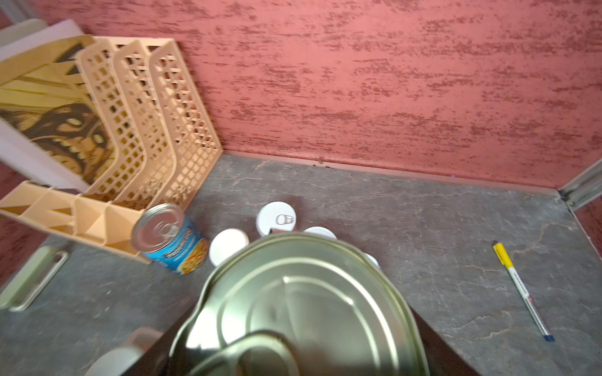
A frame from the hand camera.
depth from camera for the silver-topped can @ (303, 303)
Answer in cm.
Approx. 7.7 cm
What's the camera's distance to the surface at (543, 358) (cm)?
Approx. 30.5 cm
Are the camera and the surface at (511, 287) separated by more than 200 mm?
Yes
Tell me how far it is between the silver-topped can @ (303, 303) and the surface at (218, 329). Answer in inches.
Approx. 1.2 in
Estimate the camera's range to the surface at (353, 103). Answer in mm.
Approx. 449 mm
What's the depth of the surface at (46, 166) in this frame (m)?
Approx. 0.399 m
